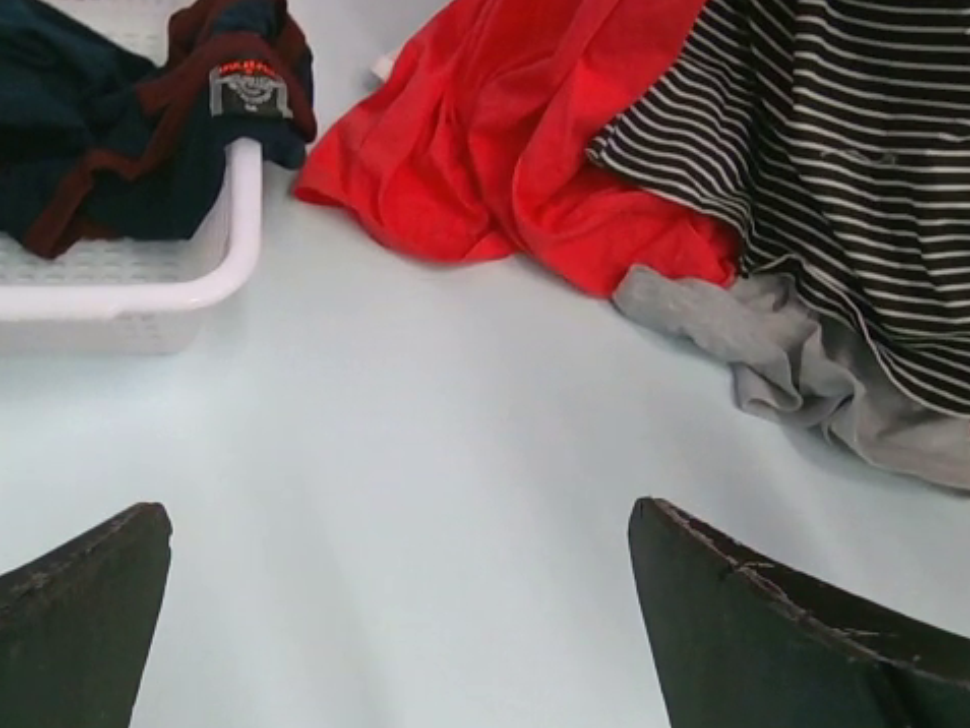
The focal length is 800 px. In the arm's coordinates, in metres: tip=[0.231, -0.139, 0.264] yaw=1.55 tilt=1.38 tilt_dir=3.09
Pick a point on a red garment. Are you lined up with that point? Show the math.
Red garment: at (462, 163)
Where the gripper would land if lowered straight down: (318, 717)
Offset right in the picture ≈ 0.075 m
Offset up in the picture ≈ 0.345 m
Picture right, in the arm's axes = (cos(yaw), sin(yaw)) = (cos(1.55), sin(1.55)) = (0.021, 1.000)
Picture up, in the arm's axes = (-sin(yaw), cos(yaw)) = (-1.000, 0.021)
Move = offset right * picture right + offset up * picture up = 0.075 * (0.021, 1.000) + 0.345 * (-1.000, 0.021) = (-0.343, 0.082) m
New position = tip + move = (0.231, -0.139) + (-0.343, 0.082) = (-0.112, -0.057) m
Length of the move = sqrt((-0.343)^2 + 0.082^2) = 0.353 m
Lined up (within 0.02 m)? 0.353 >= 0.02, so no
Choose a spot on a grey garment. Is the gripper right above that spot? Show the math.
Grey garment: at (804, 371)
Where the gripper would land if lowered straight down: (318, 717)
Offset right in the picture ≈ 0.284 m
Offset up in the picture ≈ 0.202 m
Picture right, in the arm's axes = (cos(yaw), sin(yaw)) = (cos(1.55), sin(1.55)) = (0.021, 1.000)
Picture up, in the arm's axes = (-sin(yaw), cos(yaw)) = (-1.000, 0.021)
Move = offset right * picture right + offset up * picture up = 0.284 * (0.021, 1.000) + 0.202 * (-1.000, 0.021) = (-0.196, 0.288) m
New position = tip + move = (0.231, -0.139) + (-0.196, 0.288) = (0.035, 0.149) m
Length of the move = sqrt((-0.196)^2 + 0.288^2) = 0.348 m
Lined up (within 0.02 m)? 0.348 >= 0.02, so no
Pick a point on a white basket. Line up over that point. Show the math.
White basket: at (112, 295)
Where the gripper would land if lowered straight down: (318, 717)
Offset right in the picture ≈ -0.102 m
Offset up in the picture ≈ 0.153 m
Picture right, in the arm's axes = (cos(yaw), sin(yaw)) = (cos(1.55), sin(1.55)) = (0.021, 1.000)
Picture up, in the arm's axes = (-sin(yaw), cos(yaw)) = (-1.000, 0.021)
Move = offset right * picture right + offset up * picture up = -0.102 * (0.021, 1.000) + 0.153 * (-1.000, 0.021) = (-0.155, -0.099) m
New position = tip + move = (0.231, -0.139) + (-0.155, -0.099) = (0.076, -0.238) m
Length of the move = sqrt((-0.155)^2 + (-0.099)^2) = 0.184 m
Already lined up (within 0.02 m)? 0.184 >= 0.02, so no
